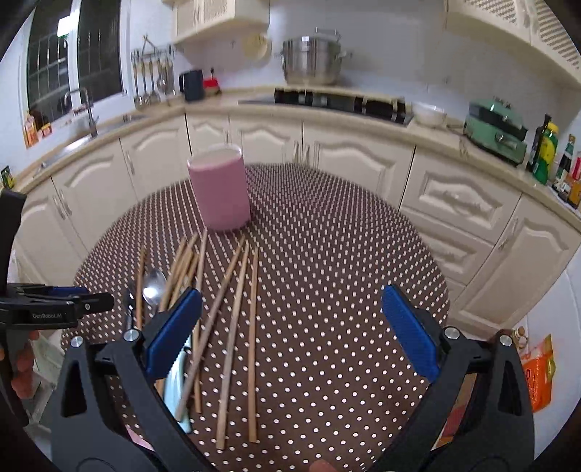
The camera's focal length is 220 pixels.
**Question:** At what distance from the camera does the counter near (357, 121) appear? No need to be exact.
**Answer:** 25 inches

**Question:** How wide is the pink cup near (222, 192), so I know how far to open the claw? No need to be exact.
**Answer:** 3 inches

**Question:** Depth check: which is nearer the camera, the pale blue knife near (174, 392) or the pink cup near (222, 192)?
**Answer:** the pale blue knife

